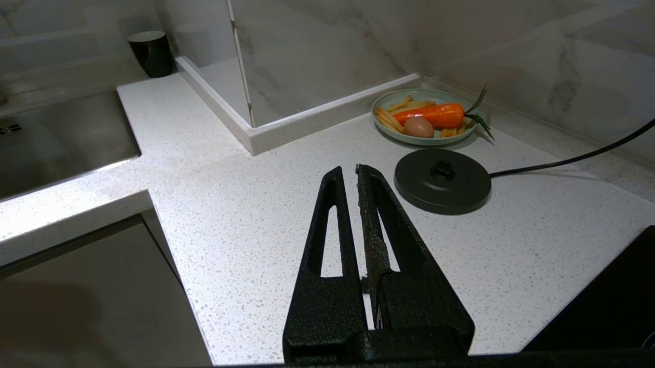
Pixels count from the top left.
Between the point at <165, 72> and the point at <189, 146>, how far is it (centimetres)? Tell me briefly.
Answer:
The Euclidean distance from the point at <189, 146> to the point at <165, 72> measures 39.1cm.
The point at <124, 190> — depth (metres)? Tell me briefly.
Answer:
Along the camera's viewing axis, the point at <124, 190> is 0.529m out.
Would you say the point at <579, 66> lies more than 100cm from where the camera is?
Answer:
No.
